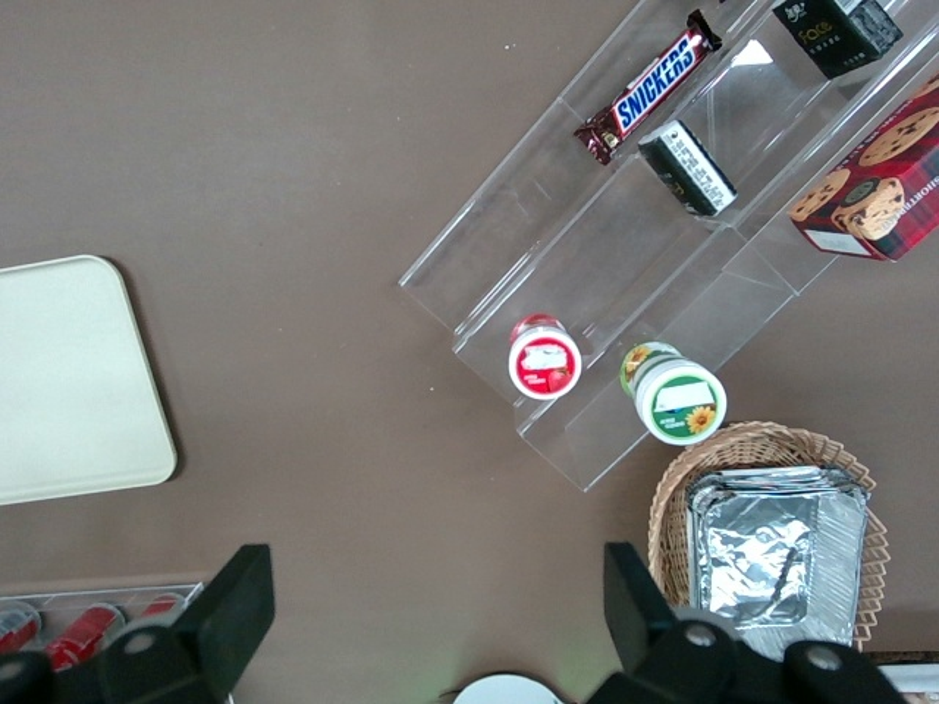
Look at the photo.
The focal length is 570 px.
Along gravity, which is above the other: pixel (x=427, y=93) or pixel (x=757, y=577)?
Pixel (x=757, y=577).
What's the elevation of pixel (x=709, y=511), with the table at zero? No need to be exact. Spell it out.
Eight centimetres.
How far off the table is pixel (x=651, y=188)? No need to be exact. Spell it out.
Nine centimetres.
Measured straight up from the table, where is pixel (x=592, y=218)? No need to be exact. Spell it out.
Nine centimetres.
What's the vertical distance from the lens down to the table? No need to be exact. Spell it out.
Fifty-nine centimetres.
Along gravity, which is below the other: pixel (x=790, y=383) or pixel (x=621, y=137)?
Pixel (x=790, y=383).
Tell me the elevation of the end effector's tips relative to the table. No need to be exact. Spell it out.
Forty-five centimetres.
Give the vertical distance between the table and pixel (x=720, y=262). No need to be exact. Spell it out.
Fifteen centimetres.
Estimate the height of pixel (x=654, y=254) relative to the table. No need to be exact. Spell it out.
Eight centimetres.
